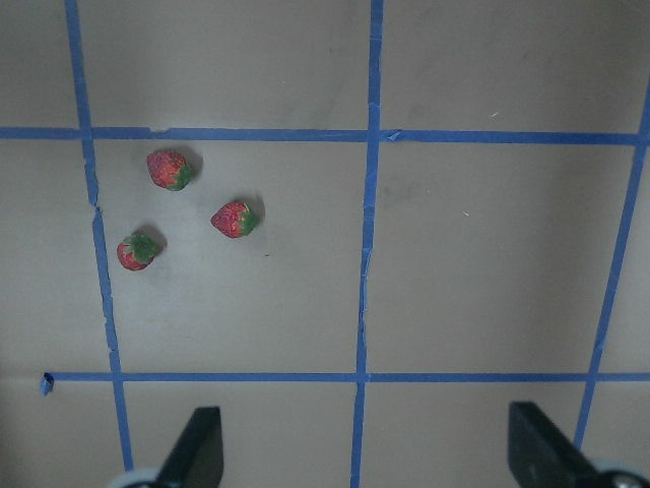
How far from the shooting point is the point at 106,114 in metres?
0.392

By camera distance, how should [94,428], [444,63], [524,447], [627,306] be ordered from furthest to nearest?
1. [94,428]
2. [627,306]
3. [444,63]
4. [524,447]

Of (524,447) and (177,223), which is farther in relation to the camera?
(177,223)

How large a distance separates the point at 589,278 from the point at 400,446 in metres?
0.255

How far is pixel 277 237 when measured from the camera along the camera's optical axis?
16.81 inches

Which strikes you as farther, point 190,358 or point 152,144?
point 190,358

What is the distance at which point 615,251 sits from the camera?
1.433 ft

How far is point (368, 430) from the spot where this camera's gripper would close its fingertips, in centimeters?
35.9

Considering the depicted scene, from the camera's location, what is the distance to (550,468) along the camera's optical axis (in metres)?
0.118

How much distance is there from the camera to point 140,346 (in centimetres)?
45.7

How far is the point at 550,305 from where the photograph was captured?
1.483 feet

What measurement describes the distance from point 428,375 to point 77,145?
0.386 metres

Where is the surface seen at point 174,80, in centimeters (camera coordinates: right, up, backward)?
(-12.4, 13.5, -38.5)

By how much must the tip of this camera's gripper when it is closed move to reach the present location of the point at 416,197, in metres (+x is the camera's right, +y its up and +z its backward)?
(0.068, 0.100, -0.257)

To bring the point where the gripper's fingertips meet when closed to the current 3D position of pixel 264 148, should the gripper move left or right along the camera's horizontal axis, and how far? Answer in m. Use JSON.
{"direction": "left", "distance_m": 0.065}

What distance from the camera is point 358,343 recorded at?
0.460 metres

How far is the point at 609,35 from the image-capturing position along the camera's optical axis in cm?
37.9

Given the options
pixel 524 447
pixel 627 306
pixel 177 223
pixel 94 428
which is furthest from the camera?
pixel 94 428

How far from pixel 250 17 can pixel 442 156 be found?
19.3 centimetres

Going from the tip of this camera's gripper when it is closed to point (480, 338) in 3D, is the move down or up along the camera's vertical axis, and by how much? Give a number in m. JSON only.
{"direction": "down", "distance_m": 0.032}

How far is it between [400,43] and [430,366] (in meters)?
0.300

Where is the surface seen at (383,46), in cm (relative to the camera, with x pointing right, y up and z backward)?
(4.6, 16.1, -38.0)

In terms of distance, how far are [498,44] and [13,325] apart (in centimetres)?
50.2

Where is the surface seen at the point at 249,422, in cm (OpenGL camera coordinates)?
(-8.0, -18.2, -48.5)

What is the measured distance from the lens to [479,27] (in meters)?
0.377

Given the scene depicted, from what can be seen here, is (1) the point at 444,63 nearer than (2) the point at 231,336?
Yes

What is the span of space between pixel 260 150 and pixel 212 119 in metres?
0.047
